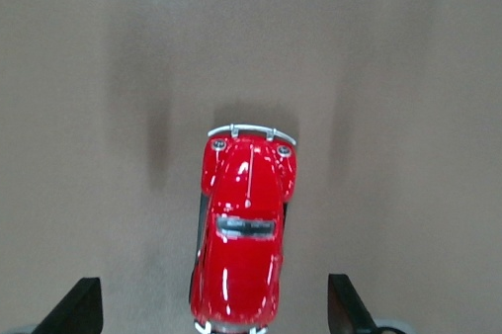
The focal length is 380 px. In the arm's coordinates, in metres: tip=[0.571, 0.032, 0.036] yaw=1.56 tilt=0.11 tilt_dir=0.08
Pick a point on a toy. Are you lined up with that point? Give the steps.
Toy: at (248, 178)
Spot straight below the gripper: (217, 277)
Offset right in the picture ≈ 0.015 m
Offset up in the picture ≈ 0.044 m
Picture right, in the arm's axes = (cos(yaw), sin(yaw)) = (cos(1.56), sin(1.56)) = (0.011, 1.000)
Picture up, in the arm's axes = (-sin(yaw), cos(yaw)) = (-1.000, 0.011)
Move = offset right × picture right + offset up × picture up = 0.015 × (0.011, 1.000) + 0.044 × (-1.000, 0.011) = (-0.044, 0.015) m
New position = tip + move = (0.571, 0.032) + (-0.044, 0.015) = (0.527, 0.047) m
Distance to move = √((-0.044)² + 0.015²) = 0.046 m
Lined up (within 0.02 m)? 0.046 ≥ 0.02, so no
